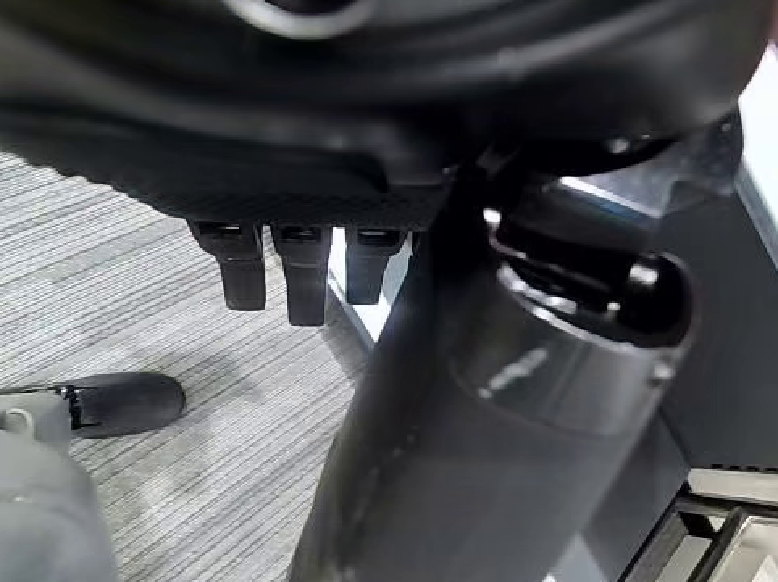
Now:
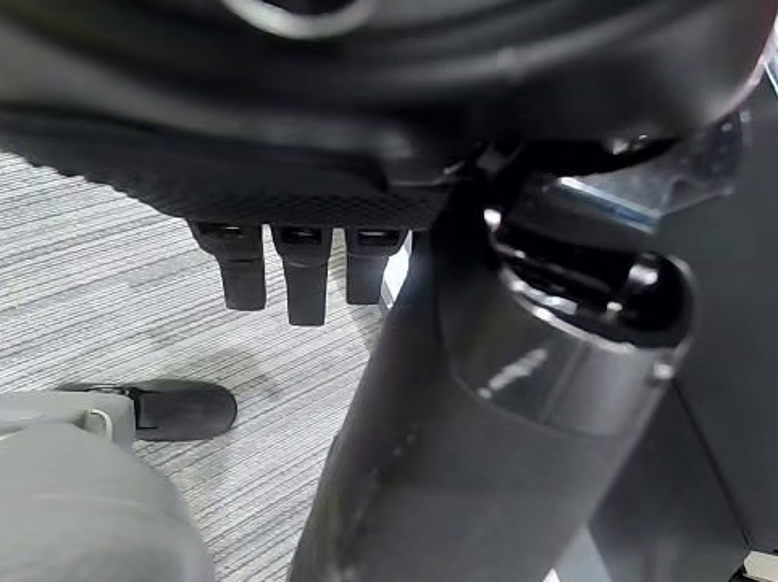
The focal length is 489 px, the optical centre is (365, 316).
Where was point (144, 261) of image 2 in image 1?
[64, 255]
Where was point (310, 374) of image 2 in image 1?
[257, 353]
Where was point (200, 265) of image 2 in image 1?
[126, 253]
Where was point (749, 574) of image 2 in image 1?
[693, 490]
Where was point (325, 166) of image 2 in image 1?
on the gripper
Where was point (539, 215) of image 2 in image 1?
on the gripper
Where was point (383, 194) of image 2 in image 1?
on the gripper
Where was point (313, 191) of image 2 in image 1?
on the gripper
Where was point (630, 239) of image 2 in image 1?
on the gripper
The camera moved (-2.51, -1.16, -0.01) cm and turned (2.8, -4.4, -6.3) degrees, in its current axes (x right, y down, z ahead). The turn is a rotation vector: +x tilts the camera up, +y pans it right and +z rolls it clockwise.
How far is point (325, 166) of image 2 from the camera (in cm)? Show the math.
In image 1: it moves with the camera, so can't triangulate
Depth ≈ 6.3 cm
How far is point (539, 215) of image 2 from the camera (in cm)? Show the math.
In image 1: it moves with the camera, so can't triangulate
Depth ≈ 6.5 cm
